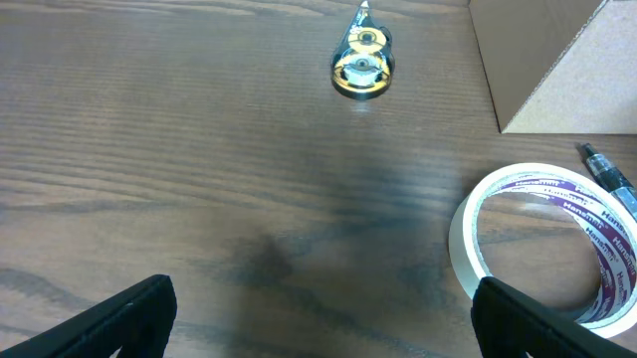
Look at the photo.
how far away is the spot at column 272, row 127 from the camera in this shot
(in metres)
0.23 metres.

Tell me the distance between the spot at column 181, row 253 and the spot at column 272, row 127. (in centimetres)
Close to 10 centimetres.

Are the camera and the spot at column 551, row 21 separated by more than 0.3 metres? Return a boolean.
False

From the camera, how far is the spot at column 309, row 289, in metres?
Roughly 0.18 metres from the viewpoint.

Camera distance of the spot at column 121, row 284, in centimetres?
That's 18 centimetres.

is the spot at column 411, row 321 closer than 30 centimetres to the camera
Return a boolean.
True

